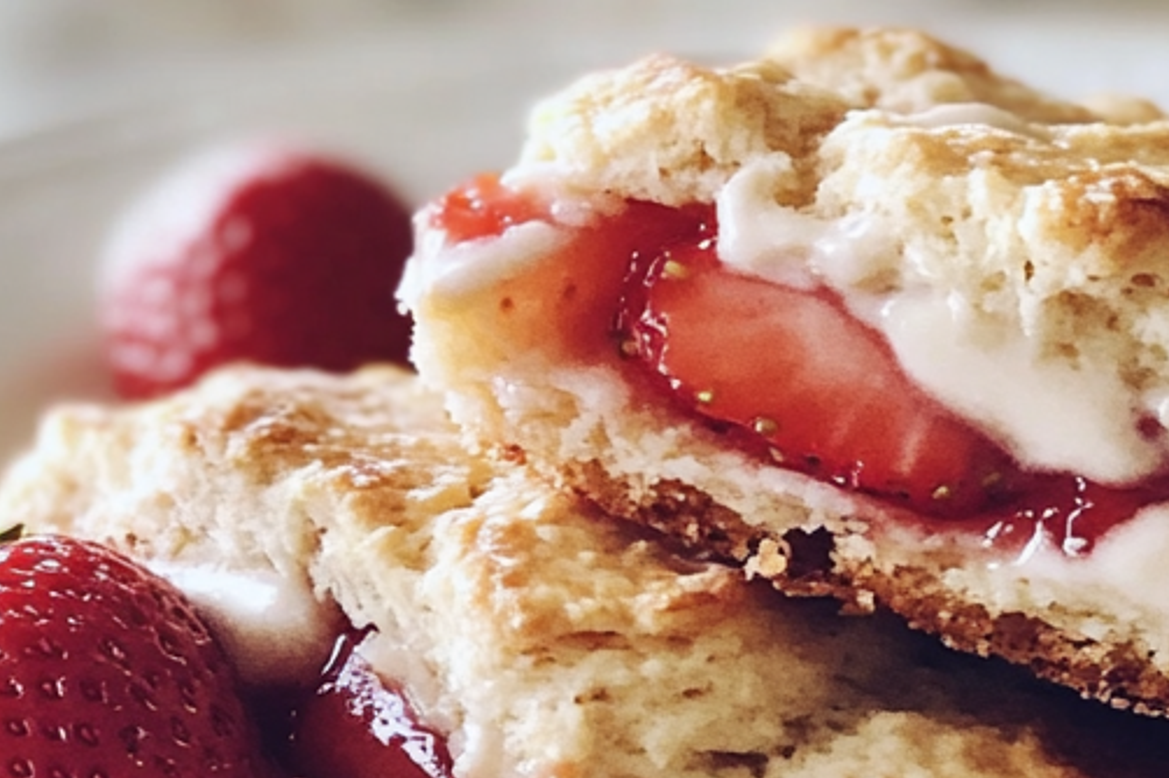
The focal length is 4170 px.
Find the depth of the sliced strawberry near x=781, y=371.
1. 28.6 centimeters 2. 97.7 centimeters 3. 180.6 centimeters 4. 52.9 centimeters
1.
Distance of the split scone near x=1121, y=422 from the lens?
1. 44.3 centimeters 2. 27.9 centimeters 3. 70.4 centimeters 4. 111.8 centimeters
2.
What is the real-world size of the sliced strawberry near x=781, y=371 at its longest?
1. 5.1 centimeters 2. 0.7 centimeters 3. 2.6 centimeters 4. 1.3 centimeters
1.
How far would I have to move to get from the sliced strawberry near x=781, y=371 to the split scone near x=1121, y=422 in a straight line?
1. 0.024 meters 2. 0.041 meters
1.
